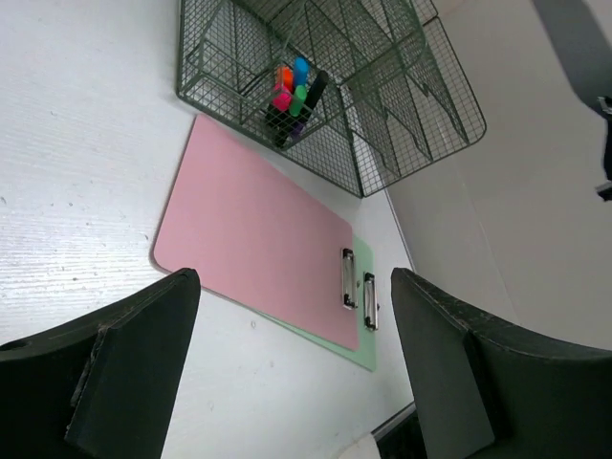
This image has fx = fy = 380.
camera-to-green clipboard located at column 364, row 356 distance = 52.6 cm
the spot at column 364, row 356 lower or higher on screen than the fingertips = Lower
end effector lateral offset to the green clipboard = Right: 8.5 cm
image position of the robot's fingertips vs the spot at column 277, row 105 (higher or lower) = Lower
